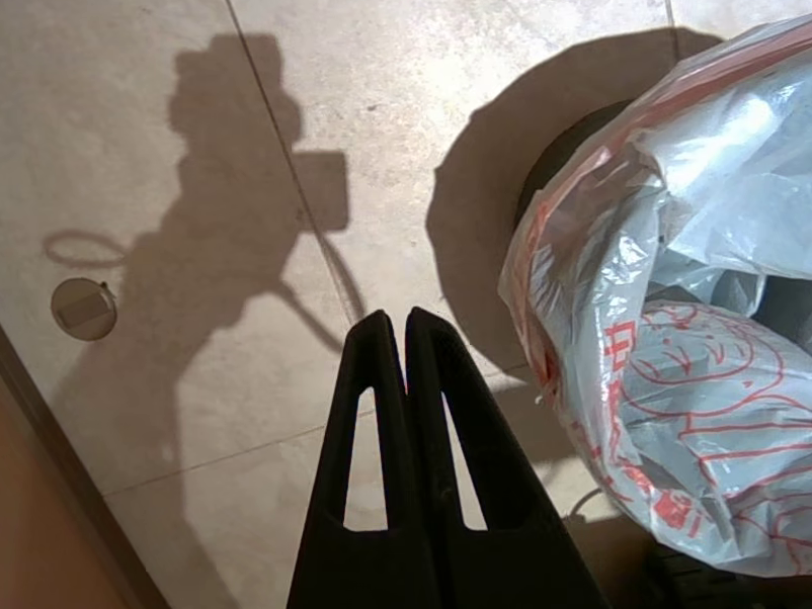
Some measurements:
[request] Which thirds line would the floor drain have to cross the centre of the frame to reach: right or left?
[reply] right
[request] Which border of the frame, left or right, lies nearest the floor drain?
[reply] left
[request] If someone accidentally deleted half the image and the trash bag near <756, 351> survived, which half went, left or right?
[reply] left
